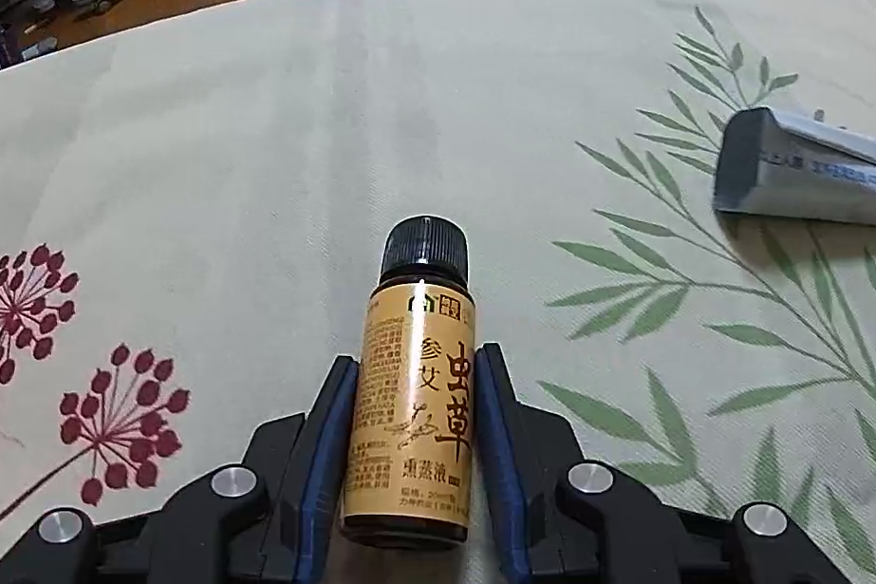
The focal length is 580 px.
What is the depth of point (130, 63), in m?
0.240
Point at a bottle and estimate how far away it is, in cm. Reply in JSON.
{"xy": [415, 396], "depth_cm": 10.2}
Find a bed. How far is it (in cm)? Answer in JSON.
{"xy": [218, 159], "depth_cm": 18.7}
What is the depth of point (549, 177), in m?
0.166
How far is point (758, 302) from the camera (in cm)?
13.1
